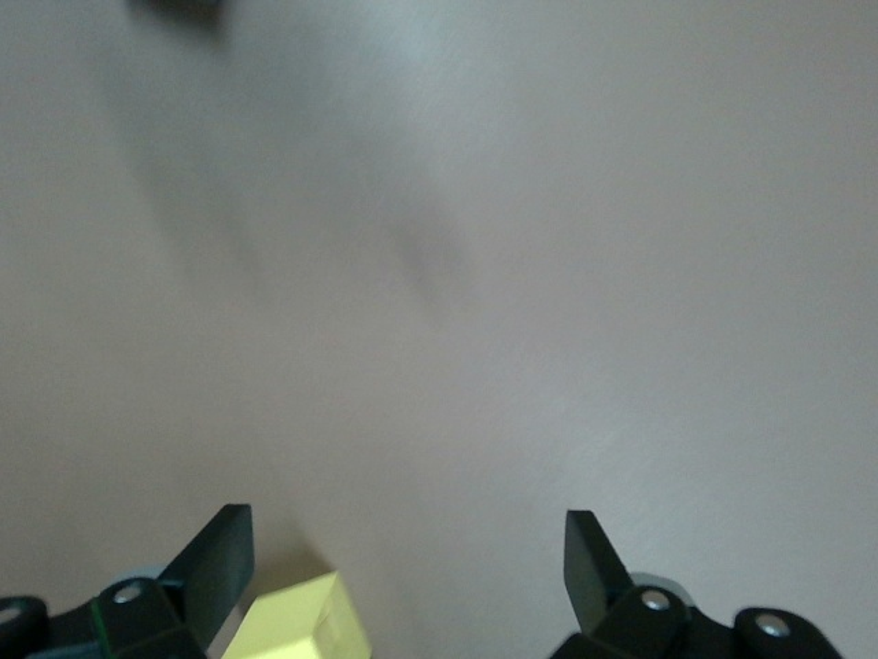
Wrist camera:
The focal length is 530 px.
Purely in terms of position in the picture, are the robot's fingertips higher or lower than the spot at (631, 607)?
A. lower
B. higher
B
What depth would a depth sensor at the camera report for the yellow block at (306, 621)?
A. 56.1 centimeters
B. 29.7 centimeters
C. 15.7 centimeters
B
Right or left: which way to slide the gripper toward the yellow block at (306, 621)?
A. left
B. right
A
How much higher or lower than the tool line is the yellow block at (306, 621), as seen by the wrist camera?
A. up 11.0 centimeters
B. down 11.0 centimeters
B
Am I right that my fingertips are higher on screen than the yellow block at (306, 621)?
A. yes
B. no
A
